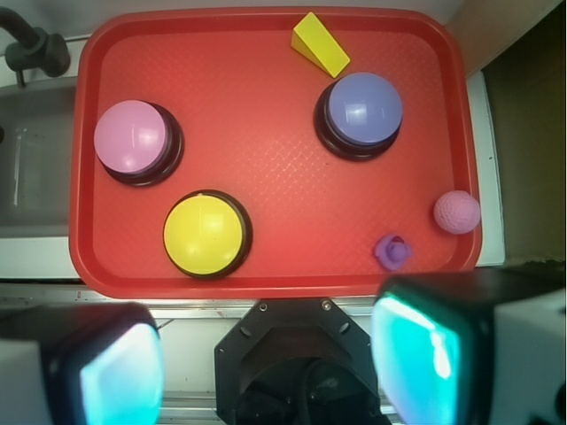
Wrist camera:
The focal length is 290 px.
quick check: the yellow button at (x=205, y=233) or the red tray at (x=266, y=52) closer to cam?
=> I'd say the yellow button.
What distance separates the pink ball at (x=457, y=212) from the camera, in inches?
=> 10 inches, roughly.
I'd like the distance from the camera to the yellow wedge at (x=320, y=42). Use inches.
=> 12 inches or so.
